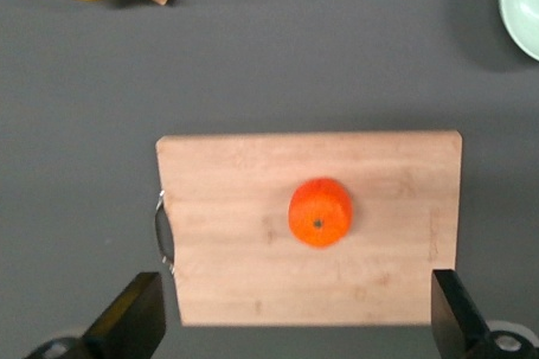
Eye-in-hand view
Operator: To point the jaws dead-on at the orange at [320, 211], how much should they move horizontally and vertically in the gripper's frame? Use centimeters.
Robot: Right: 0.2 centimeters, down: 4.7 centimeters.
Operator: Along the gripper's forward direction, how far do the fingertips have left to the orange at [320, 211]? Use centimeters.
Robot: 28.8 centimeters.
